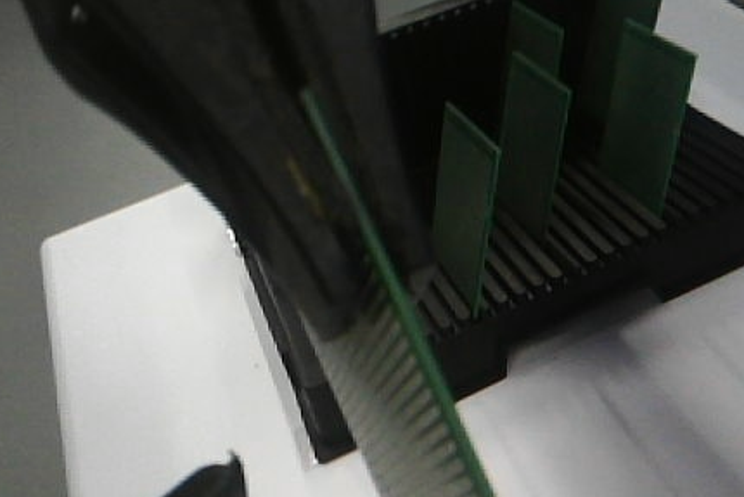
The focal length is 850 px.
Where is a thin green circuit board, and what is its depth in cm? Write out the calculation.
Pixel: (654, 73)
Endpoints: (629, 192), (660, 39)
Size in the image = sqrt((660 - 629)^2 + (192 - 39)^2) = 156 px
Actual size: about 7.7 cm
Distance = focal length * actual size / size in the image = 850 * 7.7 / 156 = 42.0 cm
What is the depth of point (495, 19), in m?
0.467
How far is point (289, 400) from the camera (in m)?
0.408
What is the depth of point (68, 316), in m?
0.479
